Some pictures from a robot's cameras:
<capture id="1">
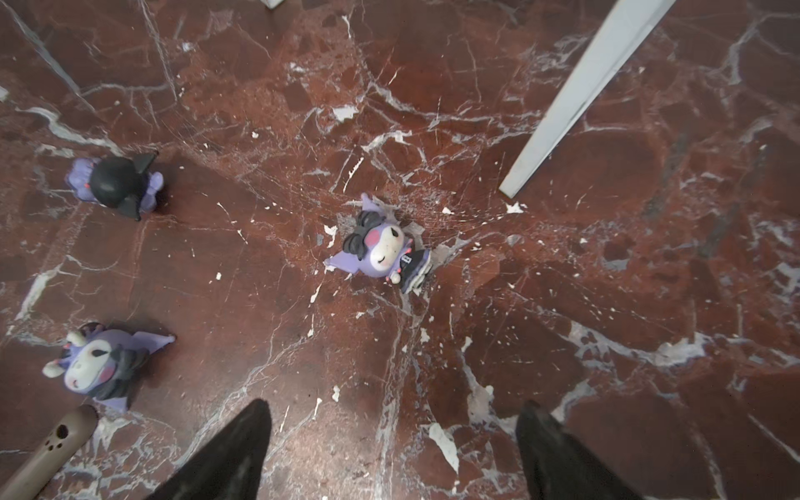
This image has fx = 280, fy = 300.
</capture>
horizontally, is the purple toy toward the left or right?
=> left
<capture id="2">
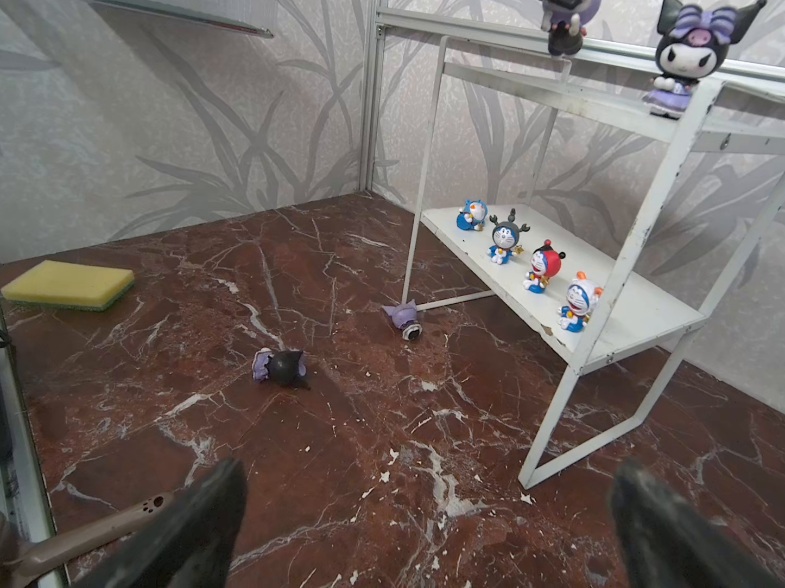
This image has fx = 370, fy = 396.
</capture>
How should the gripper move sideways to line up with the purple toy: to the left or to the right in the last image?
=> right
